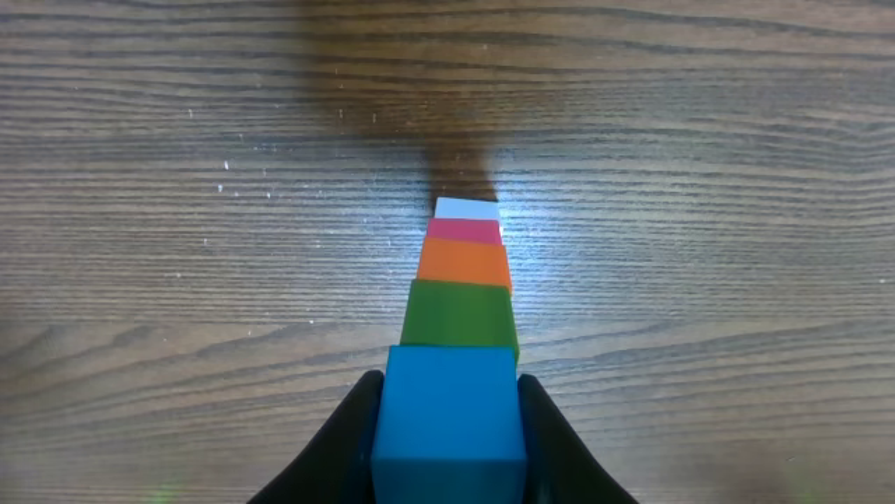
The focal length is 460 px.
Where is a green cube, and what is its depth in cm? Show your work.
Pixel: (457, 315)
Opposite edges: (407, 309), (514, 323)
Size in the image = √((514 - 407)² + (323 - 309)²) = 108 px
True size ≈ 2.5 cm
Depth = focal length · true size / size in the image = 460 · 2.5 / 108 = 10.6 cm
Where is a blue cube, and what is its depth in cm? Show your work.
Pixel: (449, 445)
Opposite edges: (378, 424), (520, 424)
Size in the image = 520 - 378 = 142 px
True size ≈ 2.4 cm
Depth = focal length · true size / size in the image = 460 · 2.4 / 142 = 7.8 cm
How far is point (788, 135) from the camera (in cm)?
17.5
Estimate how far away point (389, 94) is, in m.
0.173
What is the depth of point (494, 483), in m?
0.065
